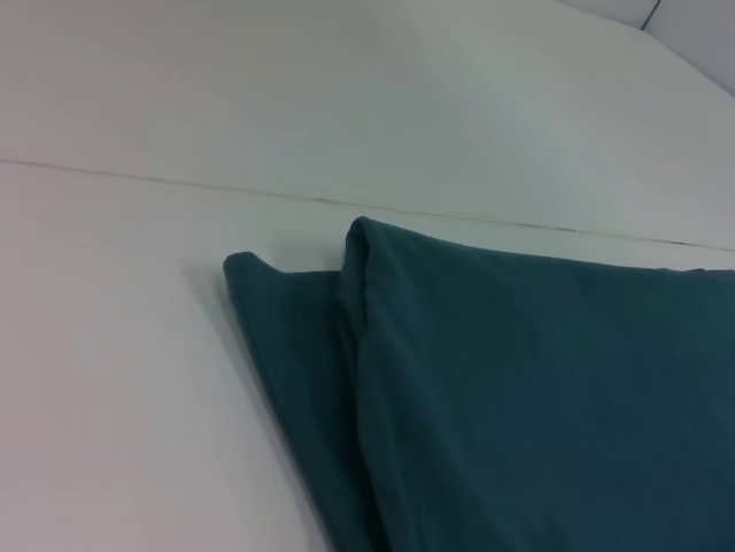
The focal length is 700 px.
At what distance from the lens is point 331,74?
516 millimetres

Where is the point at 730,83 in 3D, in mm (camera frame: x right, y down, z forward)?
(528, -282, 1006)

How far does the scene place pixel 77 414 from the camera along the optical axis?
0.742 ft

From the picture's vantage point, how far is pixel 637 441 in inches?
12.42

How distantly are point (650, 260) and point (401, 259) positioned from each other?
0.792ft

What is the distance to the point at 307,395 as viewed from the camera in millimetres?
261

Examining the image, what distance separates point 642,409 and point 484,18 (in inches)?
23.12

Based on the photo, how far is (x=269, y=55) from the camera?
1.641 ft

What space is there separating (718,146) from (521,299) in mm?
527

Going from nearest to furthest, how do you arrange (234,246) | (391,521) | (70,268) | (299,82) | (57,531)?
(57,531) < (391,521) < (70,268) < (234,246) < (299,82)

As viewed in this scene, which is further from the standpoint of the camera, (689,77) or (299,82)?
(689,77)

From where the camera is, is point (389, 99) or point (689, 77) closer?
point (389, 99)

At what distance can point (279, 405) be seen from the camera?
0.25m

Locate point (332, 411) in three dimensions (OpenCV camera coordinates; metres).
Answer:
(-0.010, 0.048, 0.259)

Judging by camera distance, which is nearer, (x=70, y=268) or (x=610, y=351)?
(x=70, y=268)

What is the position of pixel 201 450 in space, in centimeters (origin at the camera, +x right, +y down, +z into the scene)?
(-5.3, 5.6, 23.3)

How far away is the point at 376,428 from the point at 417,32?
509 millimetres

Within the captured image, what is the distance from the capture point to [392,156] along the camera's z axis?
45.0 centimetres

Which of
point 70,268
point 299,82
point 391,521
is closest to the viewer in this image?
point 391,521

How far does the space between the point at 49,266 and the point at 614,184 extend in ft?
1.44

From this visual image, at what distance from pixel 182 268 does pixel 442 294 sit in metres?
0.12

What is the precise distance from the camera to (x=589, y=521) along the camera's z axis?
264 millimetres

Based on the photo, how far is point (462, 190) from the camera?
0.45 meters
